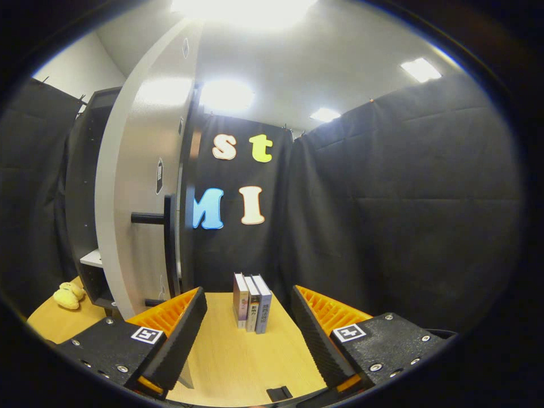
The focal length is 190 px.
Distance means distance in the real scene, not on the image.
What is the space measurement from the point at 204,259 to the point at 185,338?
120.0 cm

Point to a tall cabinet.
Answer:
(80,187)

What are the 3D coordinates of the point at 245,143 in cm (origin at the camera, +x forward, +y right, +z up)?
(131.0, -19.1, 52.4)

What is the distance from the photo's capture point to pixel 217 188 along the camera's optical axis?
1.217 meters

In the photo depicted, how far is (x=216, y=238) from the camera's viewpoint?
1186mm

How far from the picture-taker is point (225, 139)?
126.2 cm

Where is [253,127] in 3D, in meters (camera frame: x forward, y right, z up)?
(1.346, -0.135, 0.696)

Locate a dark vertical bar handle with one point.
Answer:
[166,244]

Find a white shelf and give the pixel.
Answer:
[92,259]

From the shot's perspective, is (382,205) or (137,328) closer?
(137,328)

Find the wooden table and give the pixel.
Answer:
(229, 363)

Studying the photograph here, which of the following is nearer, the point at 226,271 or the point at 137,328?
the point at 137,328

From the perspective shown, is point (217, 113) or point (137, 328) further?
point (217, 113)

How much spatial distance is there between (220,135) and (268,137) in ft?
1.200

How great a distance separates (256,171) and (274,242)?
1.971 feet

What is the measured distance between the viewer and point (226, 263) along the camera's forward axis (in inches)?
46.83

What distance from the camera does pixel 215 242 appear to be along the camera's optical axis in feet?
3.879

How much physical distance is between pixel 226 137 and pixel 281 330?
1.376 m

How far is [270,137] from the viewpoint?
137.1 cm

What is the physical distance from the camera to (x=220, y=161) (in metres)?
1.241

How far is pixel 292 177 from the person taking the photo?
4.407ft

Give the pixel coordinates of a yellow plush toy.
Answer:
(68, 296)
